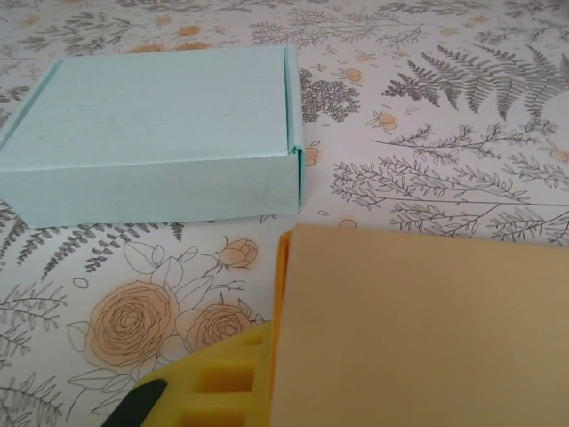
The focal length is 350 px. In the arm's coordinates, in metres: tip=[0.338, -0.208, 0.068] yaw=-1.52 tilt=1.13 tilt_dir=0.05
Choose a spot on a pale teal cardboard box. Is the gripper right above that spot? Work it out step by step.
Pale teal cardboard box: pixel (171, 137)
Spot straight below the gripper: (294, 387)
Error right in the image ~ -0.057 m
Error up in the image ~ 0.101 m
Image right, in the arm's axes = (cos(yaw), sin(yaw)) = (cos(-1.52), sin(-1.52)) = (0.051, -0.999)
Image up, in the arm's axes = (-sin(yaw), cos(yaw)) = (0.999, 0.051)
Move = error right * image right + error up * image up = -0.057 * (0.051, -0.999) + 0.101 * (0.999, 0.051) = (0.098, 0.062) m
Goal = tip + move = (0.338, -0.208) + (0.098, 0.062) = (0.436, -0.146) m
Distance to move = sqrt(0.098**2 + 0.062**2) = 0.116 m
Lined up (within 0.02 m)? 0.116 >= 0.02, so no
